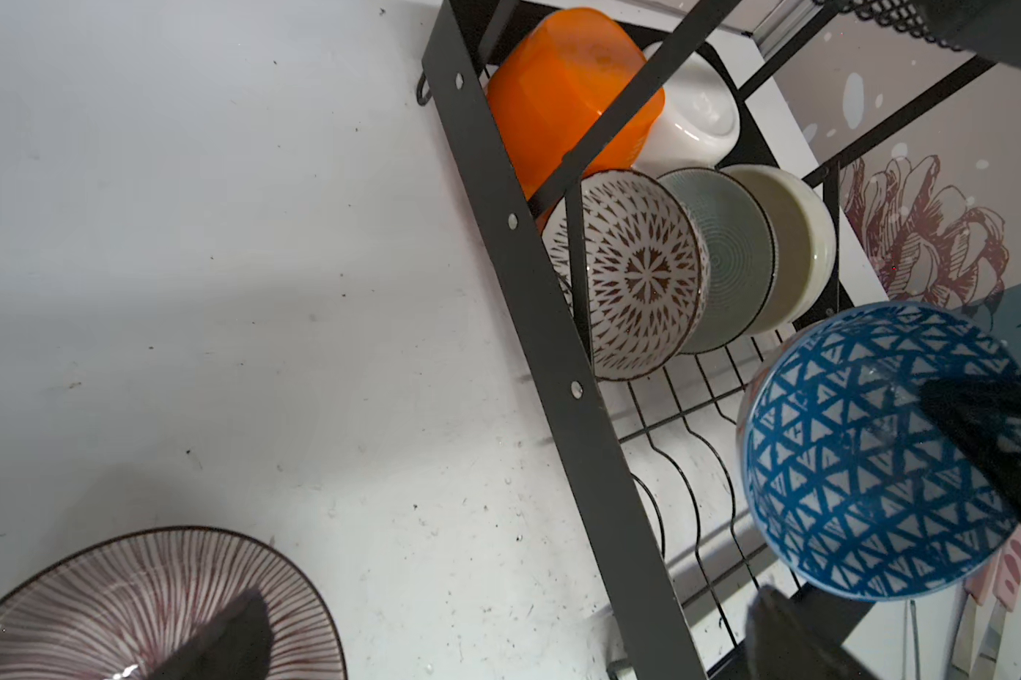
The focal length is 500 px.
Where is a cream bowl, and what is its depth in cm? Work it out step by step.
Location: (794, 242)
Endpoints: (773, 167), (797, 316)
Size in pixels = √((797 - 773)² + (316 - 167)²) = 151 px
Real size ≈ 9.1 cm
Depth = focal length · real size / size in pixels = 500 · 9.1 / 151 = 30.1 cm
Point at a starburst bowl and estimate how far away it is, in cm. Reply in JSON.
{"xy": [634, 275], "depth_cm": 30.6}
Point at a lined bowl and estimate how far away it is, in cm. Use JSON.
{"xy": [109, 658], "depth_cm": 18.7}
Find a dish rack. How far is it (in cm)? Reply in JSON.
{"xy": [536, 293], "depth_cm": 27.1}
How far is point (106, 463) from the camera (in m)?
0.207
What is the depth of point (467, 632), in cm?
24.5
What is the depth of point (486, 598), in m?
0.254
